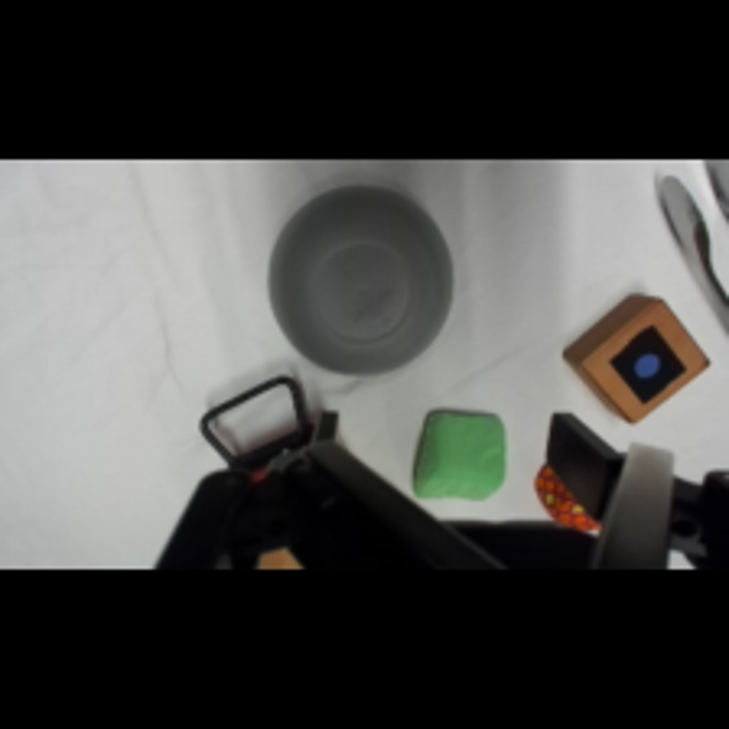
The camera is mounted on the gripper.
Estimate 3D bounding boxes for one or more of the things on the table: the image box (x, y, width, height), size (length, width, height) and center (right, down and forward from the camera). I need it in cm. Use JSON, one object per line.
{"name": "gray bowl", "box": [270, 186, 182, 188], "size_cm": [15.3, 15.1, 6.4], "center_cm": [-0.2, -7.0, 34.3]}
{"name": "wooden block", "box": [563, 296, 146, 127], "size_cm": [9.4, 9.4, 3.8], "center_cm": [25.5, -0.6, 37.9]}
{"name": "green block", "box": [413, 413, 91, 88], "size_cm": [8.6, 8.2, 4.4], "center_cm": [9.4, 9.2, 39.8]}

